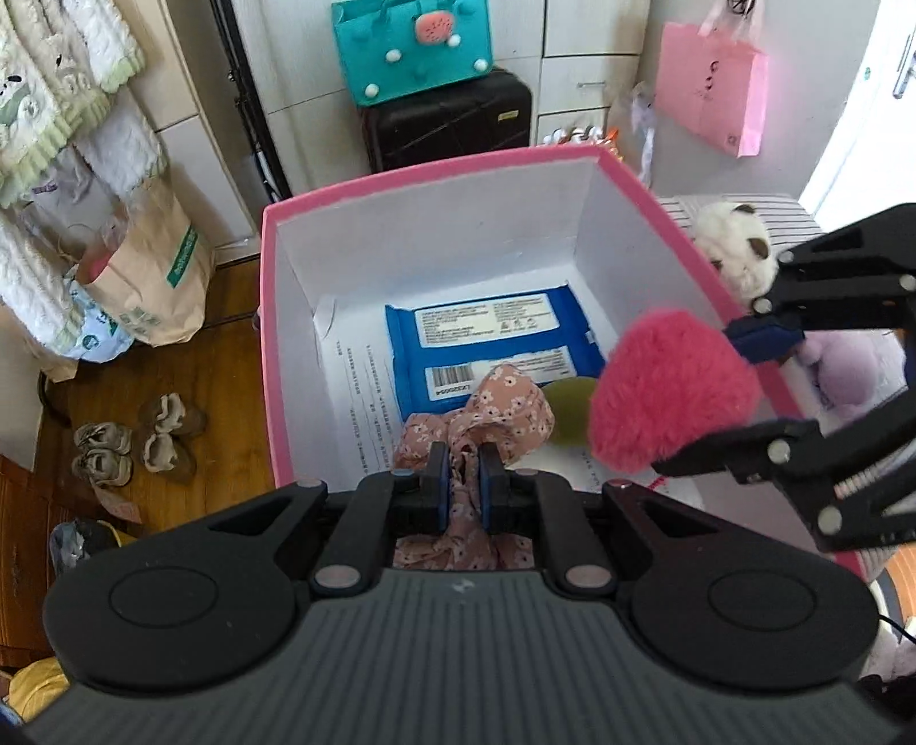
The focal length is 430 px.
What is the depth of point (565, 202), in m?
0.250
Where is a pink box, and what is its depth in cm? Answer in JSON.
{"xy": [400, 177], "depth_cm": 20.7}
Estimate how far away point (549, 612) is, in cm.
4.7
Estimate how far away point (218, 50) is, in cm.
75.1
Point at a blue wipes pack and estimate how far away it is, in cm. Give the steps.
Location: (492, 343)
Endpoints: (393, 362), (594, 338)
Size in the image = √((594 − 393)² + (362 − 338)²) = 202 px
Real size ≈ 12.5 cm
Depth = focal length × real size / size in the image = 430 × 12.5 / 202 = 26.6 cm
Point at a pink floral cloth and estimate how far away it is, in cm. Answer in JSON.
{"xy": [504, 407], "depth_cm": 15.5}
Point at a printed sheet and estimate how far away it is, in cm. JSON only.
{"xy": [366, 396], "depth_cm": 25.1}
